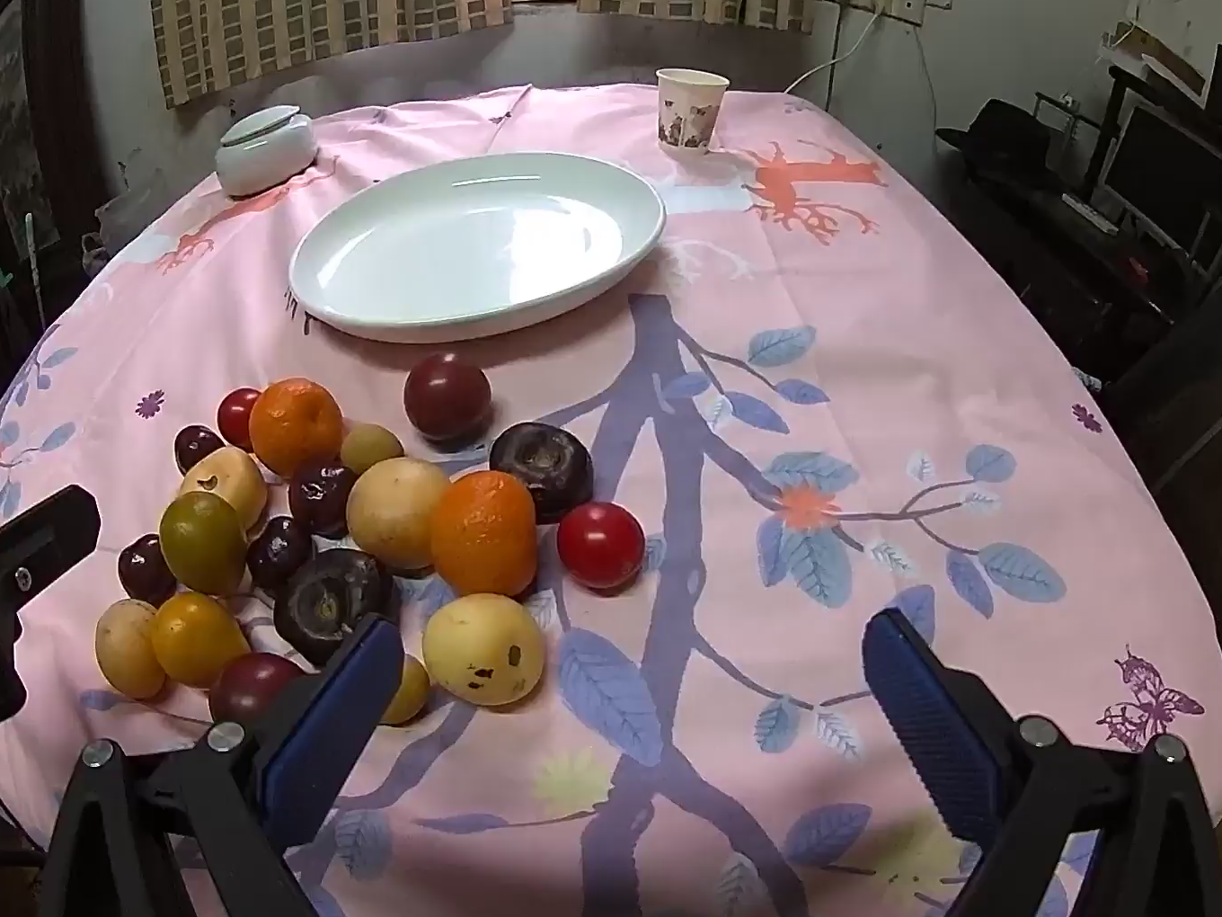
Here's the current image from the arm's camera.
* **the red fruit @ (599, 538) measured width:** 1.3 inches
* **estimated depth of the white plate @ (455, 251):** 13.9 inches
